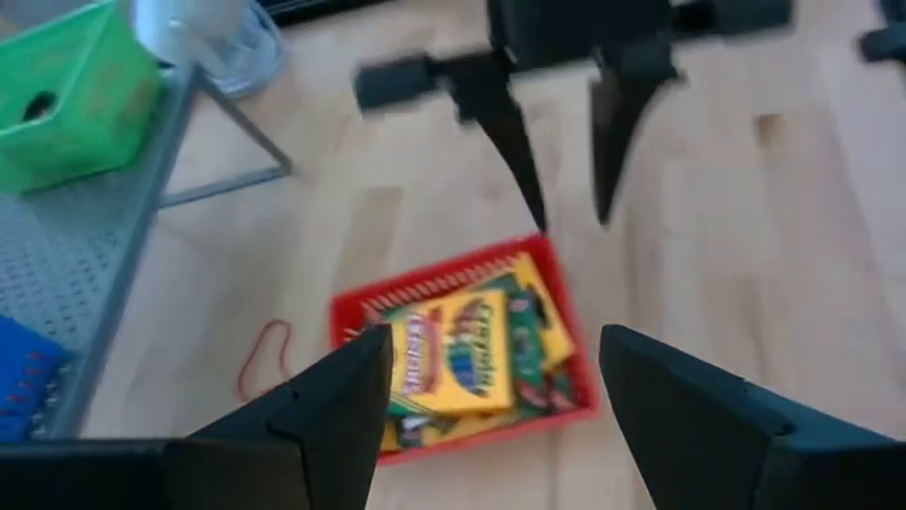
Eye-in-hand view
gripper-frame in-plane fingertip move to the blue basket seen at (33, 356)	Left: 9.1 in, then down: 2.8 in.
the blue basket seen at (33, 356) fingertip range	10.4 in.
